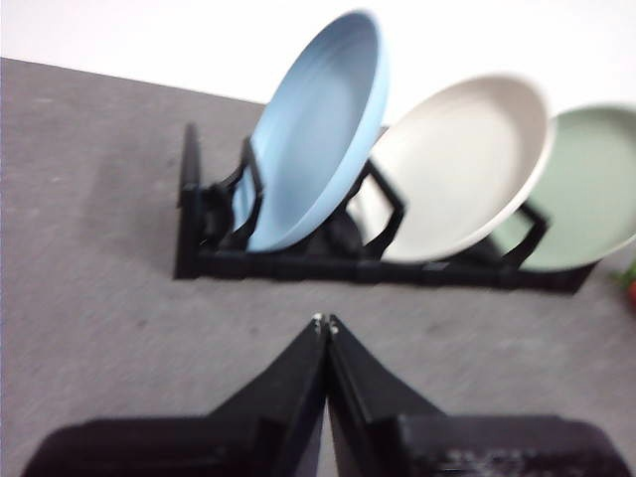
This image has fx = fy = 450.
- left/right shift for the green plate seen at (583, 191): 26 centimeters to the right
- the green plate seen at (583, 191) camera depth: 47 centimeters
